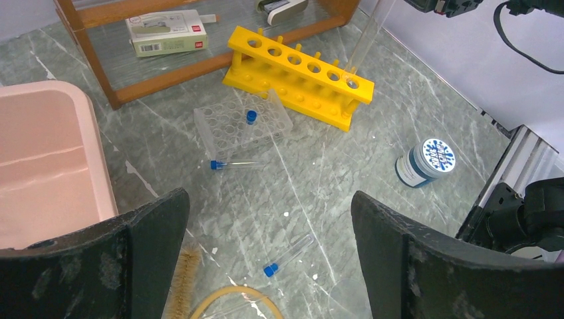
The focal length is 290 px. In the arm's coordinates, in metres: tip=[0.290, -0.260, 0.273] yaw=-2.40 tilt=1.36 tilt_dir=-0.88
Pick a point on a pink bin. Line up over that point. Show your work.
Pink bin: at (57, 199)
Going straight down, the gripper lands at: (231, 262)
Gap right in the image ≈ -0.224 m
Gap up in the image ≈ 0.064 m
Image right, in the arm's axes = (cos(yaw), sin(yaw)) = (cos(-2.40), sin(-2.40)) = (-0.737, -0.675)
Image up, in the arm's axes = (-sin(yaw), cos(yaw)) = (0.675, -0.737)
Move = gap right × image right + gap up × image up = -0.224 × (-0.737, -0.675) + 0.064 × (0.675, -0.737) = (0.208, 0.104) m
New position = tip + move = (0.290, -0.260) + (0.208, 0.104) = (0.498, -0.156) m
Distance to move = √(0.208² + 0.104²) = 0.233 m
Lined up before the move (within 0.02 m)? 0.233 ≥ 0.02, so no
